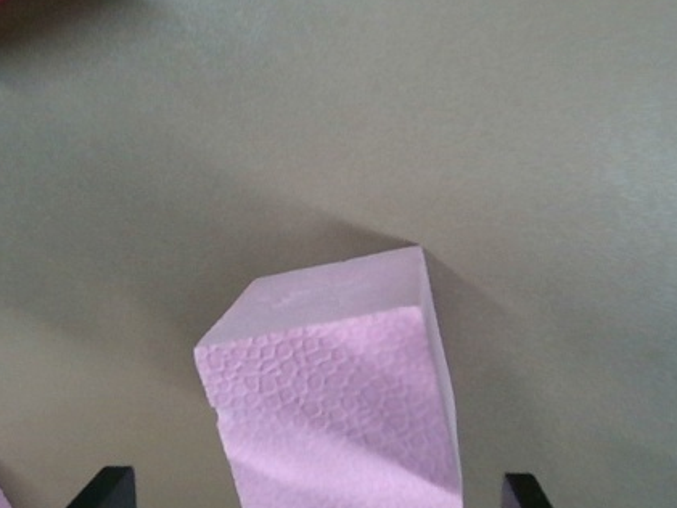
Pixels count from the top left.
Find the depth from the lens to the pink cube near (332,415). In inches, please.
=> 6.3 inches.
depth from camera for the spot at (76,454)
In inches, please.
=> 9.7 inches.
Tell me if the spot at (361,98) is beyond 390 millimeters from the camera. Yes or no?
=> No.
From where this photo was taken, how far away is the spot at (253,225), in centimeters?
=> 21.6 centimeters.
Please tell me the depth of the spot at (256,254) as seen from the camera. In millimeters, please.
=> 218 millimeters.
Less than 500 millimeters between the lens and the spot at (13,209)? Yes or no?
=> Yes.
